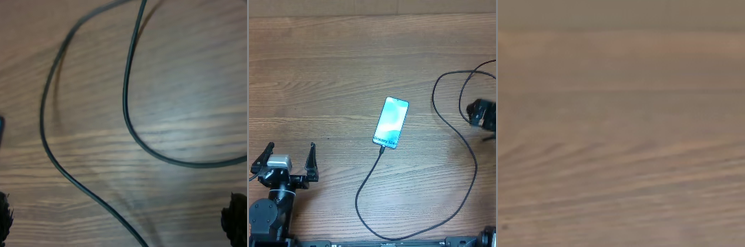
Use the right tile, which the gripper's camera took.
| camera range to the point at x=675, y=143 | 417 mm |
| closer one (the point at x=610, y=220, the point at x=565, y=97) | the point at x=610, y=220 |
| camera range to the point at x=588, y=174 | 375 mm |
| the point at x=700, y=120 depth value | 450 mm |
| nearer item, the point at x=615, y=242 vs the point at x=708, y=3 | the point at x=615, y=242 |
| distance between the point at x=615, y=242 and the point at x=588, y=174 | 70 mm |
